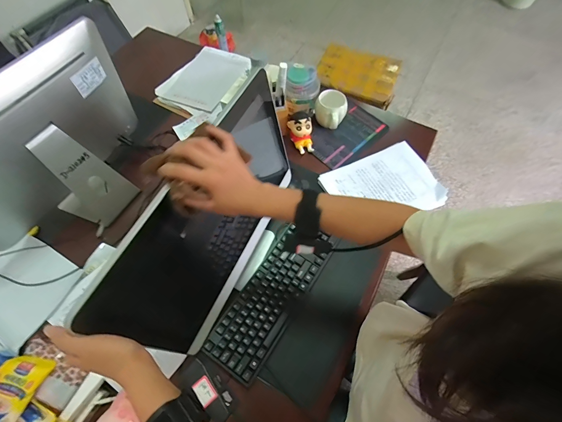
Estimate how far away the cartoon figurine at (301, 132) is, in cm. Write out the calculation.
Edge pixels: (295, 112), (303, 154)
Actual size ≈ 12.5 cm
Size in the image = √((303 − 295)² + (154 − 112)²) = 43 px
Focal length ≈ 280 px
Distance from the camera = focal length × actual size ÷ size in the image = 280 × 12.5 ÷ 43 = 81.4 cm
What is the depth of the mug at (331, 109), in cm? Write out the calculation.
Edge pixels: (331, 89), (331, 129)
Actual size ≈ 12.3 cm
Size in the image = 129 − 89 = 40 px
Distance from the camera = focal length × actual size ÷ size in the image = 280 × 12.3 ÷ 40 = 86.1 cm
